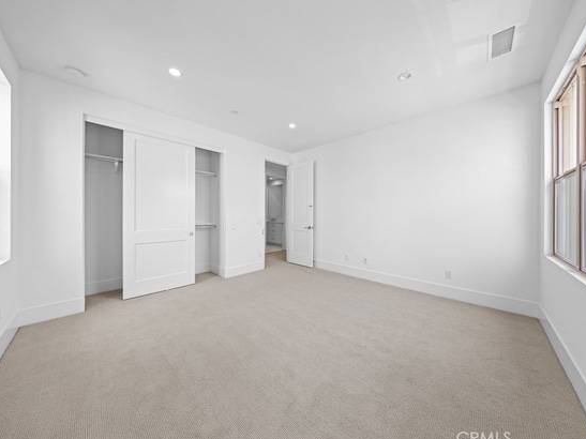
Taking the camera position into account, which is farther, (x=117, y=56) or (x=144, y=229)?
(x=144, y=229)

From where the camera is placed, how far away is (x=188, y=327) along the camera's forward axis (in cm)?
250

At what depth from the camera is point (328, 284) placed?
3.92m

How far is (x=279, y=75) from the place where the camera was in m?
2.54

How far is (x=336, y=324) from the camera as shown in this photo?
2.46 metres

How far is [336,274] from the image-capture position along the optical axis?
179 inches

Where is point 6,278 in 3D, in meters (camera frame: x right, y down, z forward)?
(-2.67, 0.56, 2.33)

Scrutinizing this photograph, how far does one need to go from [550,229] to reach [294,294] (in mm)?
3120

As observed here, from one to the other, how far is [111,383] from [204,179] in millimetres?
3716

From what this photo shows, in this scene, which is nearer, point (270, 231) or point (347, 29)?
point (347, 29)

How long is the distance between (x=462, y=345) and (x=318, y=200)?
3577 mm

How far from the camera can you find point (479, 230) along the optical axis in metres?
2.91

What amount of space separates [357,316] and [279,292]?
1.29m

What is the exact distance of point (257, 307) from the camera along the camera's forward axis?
9.77ft

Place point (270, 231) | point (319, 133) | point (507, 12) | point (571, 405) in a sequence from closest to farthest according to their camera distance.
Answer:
point (571, 405) < point (507, 12) < point (319, 133) < point (270, 231)

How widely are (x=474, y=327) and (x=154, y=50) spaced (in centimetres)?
421

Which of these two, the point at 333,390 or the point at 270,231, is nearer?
the point at 333,390

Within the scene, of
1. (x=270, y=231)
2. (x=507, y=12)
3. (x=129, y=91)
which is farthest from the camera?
(x=270, y=231)

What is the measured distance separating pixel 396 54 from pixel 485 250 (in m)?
2.62

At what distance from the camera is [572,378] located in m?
1.49

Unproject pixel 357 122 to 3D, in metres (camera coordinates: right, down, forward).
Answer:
(1.09, -1.61, 3.75)

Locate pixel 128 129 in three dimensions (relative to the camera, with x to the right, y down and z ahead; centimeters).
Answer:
(-227, -126, 333)

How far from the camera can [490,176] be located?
2.82m
